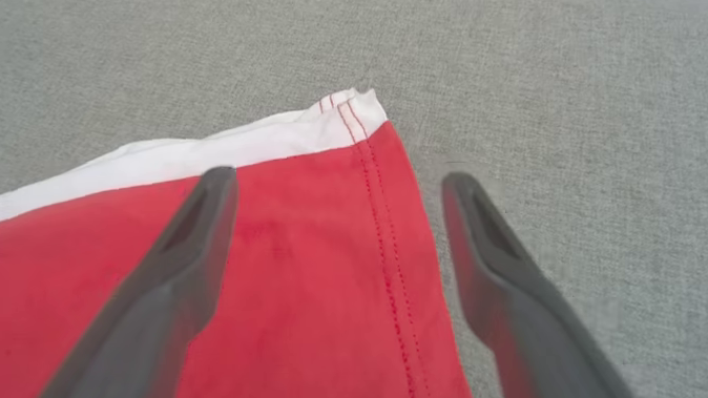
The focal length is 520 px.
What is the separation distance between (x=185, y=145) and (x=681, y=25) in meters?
0.234

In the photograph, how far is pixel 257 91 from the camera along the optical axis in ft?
0.800

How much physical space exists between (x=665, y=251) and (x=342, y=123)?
126 millimetres

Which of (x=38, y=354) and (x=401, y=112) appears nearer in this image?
(x=38, y=354)

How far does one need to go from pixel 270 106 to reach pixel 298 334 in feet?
0.356

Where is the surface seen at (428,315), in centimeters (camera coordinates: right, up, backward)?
(2.4, -3.8, -18.0)

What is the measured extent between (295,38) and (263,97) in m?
0.041

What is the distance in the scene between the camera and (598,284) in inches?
7.39

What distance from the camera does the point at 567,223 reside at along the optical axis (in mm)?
199

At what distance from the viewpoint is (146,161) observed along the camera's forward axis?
217 millimetres

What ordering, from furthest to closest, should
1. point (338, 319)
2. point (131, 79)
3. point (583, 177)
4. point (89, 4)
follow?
1. point (89, 4)
2. point (131, 79)
3. point (583, 177)
4. point (338, 319)

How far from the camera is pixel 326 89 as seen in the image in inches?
9.47

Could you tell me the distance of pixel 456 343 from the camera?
0.177 meters

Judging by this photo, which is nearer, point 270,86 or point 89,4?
point 270,86

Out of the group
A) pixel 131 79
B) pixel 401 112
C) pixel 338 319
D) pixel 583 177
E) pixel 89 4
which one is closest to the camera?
pixel 338 319

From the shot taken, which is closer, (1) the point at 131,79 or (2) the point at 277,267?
(2) the point at 277,267

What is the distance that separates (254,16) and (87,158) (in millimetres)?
114

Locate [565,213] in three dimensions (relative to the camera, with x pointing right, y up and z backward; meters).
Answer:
(0.079, -0.005, -0.200)

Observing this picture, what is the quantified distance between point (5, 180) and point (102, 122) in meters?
0.051

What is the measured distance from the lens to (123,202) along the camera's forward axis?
0.206m

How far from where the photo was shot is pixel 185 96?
0.247 m

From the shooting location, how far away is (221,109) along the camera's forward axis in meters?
0.240

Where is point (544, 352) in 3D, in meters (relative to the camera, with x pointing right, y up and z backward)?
(0.025, -0.020, -0.073)
